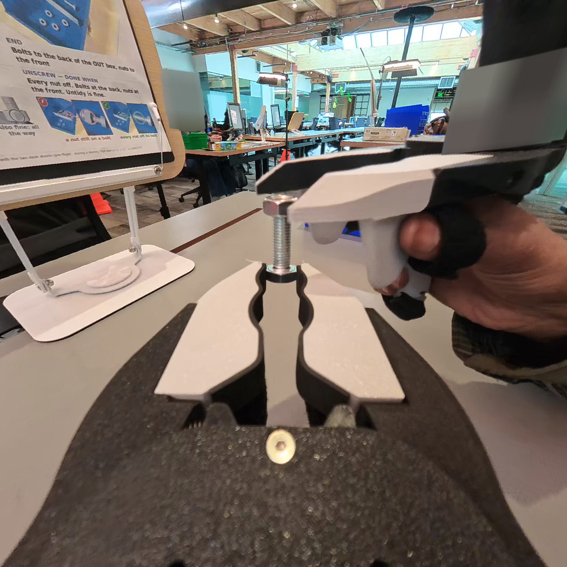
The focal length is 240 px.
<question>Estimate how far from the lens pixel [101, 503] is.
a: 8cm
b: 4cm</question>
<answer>b: 4cm</answer>
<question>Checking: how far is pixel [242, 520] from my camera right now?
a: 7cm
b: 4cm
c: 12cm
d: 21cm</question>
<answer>b: 4cm</answer>
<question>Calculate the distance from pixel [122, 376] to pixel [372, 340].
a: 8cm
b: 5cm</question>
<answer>a: 8cm</answer>
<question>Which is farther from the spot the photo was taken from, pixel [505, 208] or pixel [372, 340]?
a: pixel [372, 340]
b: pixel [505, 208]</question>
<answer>b: pixel [505, 208]</answer>
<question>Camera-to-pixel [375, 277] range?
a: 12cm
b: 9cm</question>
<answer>a: 12cm</answer>
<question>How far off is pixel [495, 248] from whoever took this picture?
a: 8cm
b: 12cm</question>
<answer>b: 12cm</answer>
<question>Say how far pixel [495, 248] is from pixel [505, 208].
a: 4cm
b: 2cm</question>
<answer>b: 2cm</answer>
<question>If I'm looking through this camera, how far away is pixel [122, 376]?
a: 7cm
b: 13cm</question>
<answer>a: 7cm</answer>
